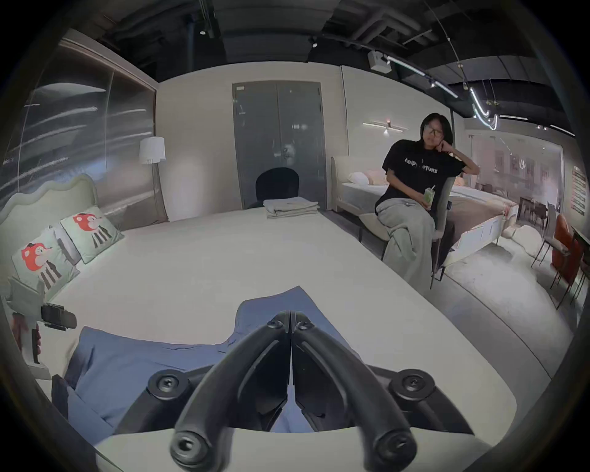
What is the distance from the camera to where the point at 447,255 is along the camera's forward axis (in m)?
0.97

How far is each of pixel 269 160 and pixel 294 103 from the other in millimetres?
1072

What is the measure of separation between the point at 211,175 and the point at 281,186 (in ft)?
4.56

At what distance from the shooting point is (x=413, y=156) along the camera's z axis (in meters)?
0.90

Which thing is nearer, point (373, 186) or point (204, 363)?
point (204, 363)

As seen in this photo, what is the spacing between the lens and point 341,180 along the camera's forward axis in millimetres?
2680

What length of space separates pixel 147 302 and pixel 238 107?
2.91 metres

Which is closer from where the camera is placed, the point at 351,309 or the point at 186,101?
the point at 351,309

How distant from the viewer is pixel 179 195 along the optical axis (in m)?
2.42

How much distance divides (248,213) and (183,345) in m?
0.94

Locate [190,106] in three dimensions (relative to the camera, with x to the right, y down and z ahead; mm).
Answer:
(-1685, -2103, 1950)

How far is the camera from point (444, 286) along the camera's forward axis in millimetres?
1014

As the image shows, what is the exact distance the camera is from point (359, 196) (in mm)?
2133

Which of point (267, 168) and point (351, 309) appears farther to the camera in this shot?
point (267, 168)

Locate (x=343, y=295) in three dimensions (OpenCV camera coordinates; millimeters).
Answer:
(109, 132, 369)

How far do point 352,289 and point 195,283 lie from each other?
0.41 meters

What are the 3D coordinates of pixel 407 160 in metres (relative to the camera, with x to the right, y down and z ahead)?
(0.739, -0.503, 0.917)

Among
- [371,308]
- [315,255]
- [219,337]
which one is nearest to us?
[219,337]

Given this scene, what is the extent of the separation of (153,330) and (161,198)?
2.90m

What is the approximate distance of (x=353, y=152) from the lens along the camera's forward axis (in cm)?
276.9

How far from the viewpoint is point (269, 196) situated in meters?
1.85

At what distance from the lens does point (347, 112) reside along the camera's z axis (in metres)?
2.48

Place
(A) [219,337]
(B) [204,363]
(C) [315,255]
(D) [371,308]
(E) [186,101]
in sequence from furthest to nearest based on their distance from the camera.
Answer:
(E) [186,101] > (C) [315,255] > (D) [371,308] > (A) [219,337] > (B) [204,363]
